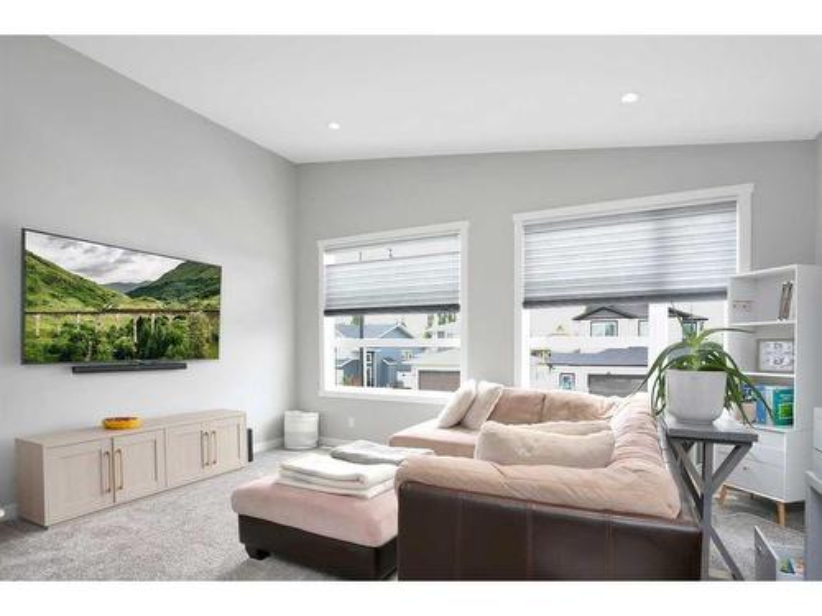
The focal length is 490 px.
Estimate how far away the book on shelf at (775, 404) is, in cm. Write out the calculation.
Endpoints: (775, 385), (775, 425)
True size ≈ 26.5 cm
Apparent size = 425 - 385 = 40 px
Distance = focal length * true size / apparent size = 490 * 26.5 / 40 = 324.6 cm
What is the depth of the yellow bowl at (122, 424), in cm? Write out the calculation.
Endpoints: (102, 424), (141, 422)
True size ≈ 27.2 cm
Apparent size = sqrt((141 - 102)^2 + (424 - 422)^2) = 39 px
Distance = focal length * true size / apparent size = 490 * 27.2 / 39 = 341.7 cm
